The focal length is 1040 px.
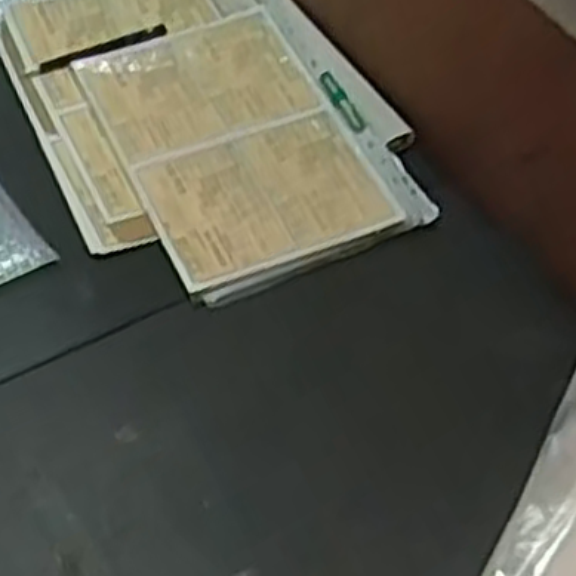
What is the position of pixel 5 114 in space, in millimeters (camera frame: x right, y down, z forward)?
(-268, -164, 971)

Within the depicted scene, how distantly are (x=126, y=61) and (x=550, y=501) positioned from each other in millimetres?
672

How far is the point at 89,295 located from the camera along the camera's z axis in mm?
861

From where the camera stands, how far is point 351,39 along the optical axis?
102.6 centimetres

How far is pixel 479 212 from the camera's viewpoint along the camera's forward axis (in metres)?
0.934

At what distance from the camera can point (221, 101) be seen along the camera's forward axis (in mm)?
1000

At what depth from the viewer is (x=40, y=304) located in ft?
2.790

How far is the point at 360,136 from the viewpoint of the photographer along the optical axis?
98.7 centimetres

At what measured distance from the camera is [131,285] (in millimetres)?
872

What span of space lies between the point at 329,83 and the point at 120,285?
11.98 inches

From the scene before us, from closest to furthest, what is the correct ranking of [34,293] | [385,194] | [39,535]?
[39,535], [34,293], [385,194]

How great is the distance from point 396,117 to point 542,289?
8.50 inches

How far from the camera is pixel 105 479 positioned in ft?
2.485

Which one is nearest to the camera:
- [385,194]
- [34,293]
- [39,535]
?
[39,535]

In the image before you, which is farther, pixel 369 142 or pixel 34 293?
pixel 369 142

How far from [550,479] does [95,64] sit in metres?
0.667

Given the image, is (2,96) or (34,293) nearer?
(34,293)

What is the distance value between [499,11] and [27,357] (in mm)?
466

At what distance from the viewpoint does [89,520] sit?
73.7 cm

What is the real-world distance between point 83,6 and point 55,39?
0.058 m

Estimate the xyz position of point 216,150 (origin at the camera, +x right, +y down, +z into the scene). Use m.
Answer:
(-0.066, -0.127, 0.959)

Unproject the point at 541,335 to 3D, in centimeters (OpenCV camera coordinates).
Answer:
(21.8, 4.1, 91.4)
